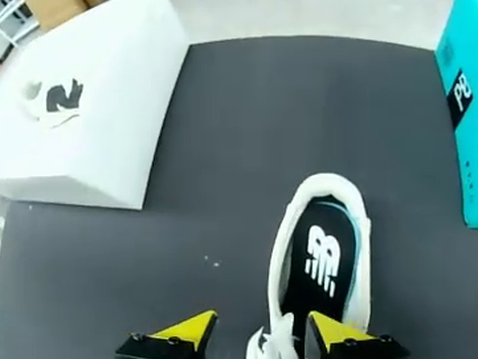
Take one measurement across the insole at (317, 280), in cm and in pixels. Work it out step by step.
Real size ≈ 5.9 cm
Opposite edges: (283, 272), (352, 289)
Apparent size = √((352 - 283)² + (289 - 272)²) = 71 px
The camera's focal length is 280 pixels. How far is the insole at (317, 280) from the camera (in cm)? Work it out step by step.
Distance = focal length × real size / apparent size = 280 × 5.9 / 71 = 23.3 cm
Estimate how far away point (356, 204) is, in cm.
19.6
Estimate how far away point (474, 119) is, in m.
0.240
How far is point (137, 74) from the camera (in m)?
0.291
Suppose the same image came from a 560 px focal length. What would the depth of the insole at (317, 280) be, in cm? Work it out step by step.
Distance = focal length × real size / apparent size = 560 × 5.9 / 71 = 46.5 cm
